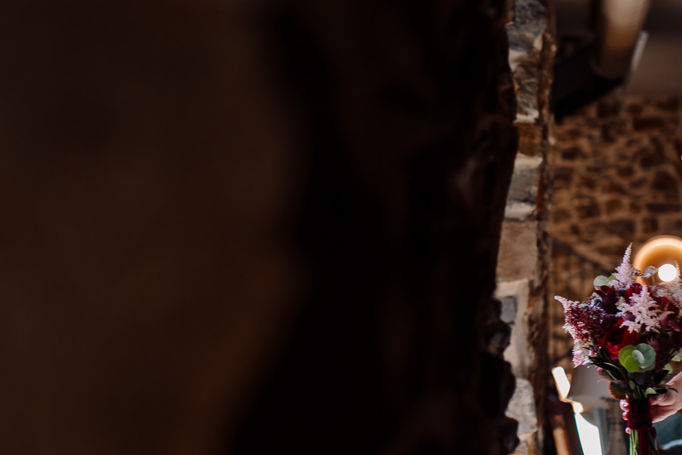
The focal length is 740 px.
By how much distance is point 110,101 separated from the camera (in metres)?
0.28

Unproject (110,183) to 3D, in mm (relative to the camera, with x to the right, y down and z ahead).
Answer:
(-84, -16, 274)

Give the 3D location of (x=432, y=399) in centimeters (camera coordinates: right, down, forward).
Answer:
(6, 11, 49)

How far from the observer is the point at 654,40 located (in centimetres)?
635

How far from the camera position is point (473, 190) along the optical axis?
0.58m

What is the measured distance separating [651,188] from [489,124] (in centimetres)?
796

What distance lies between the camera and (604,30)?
5237mm

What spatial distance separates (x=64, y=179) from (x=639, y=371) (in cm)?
170

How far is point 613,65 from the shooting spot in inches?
232

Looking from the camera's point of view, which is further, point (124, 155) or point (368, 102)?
point (368, 102)

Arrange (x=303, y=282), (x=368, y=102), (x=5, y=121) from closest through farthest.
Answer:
1. (x=5, y=121)
2. (x=303, y=282)
3. (x=368, y=102)

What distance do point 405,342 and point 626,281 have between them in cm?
158

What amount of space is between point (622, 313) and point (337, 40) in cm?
157

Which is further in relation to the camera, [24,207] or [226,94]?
[226,94]

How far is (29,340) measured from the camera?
9.8 inches

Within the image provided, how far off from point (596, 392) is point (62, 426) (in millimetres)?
2538

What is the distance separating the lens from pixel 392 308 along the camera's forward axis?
43cm

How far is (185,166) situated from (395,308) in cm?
18

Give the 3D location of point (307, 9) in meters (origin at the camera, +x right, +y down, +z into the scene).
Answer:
(-0.02, -0.10, 0.36)

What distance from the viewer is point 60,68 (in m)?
0.27

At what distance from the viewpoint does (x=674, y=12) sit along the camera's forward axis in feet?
18.7

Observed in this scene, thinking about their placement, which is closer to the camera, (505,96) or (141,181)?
(141,181)

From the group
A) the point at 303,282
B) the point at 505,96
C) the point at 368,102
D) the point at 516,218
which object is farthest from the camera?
the point at 516,218
